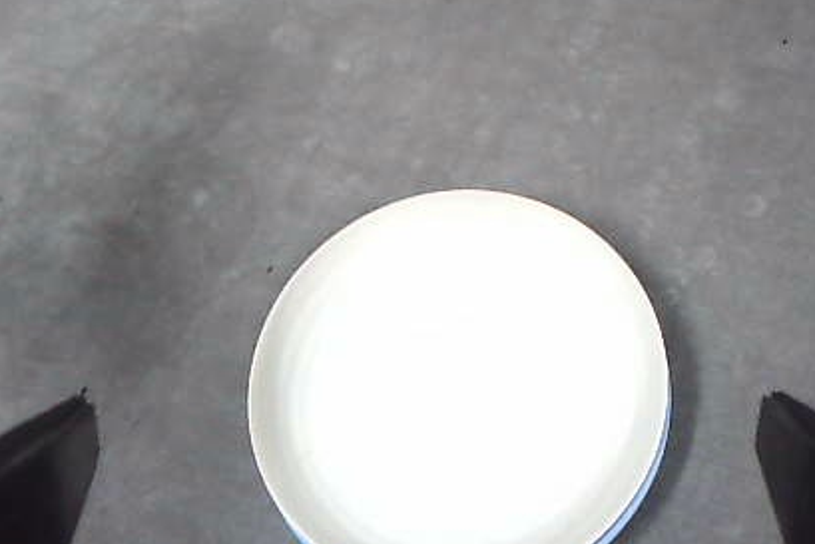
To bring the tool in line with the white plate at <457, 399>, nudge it right.
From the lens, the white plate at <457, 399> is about 0.451 metres away.
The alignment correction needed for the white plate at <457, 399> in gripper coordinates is 0.015 metres to the right and 0.181 metres down.
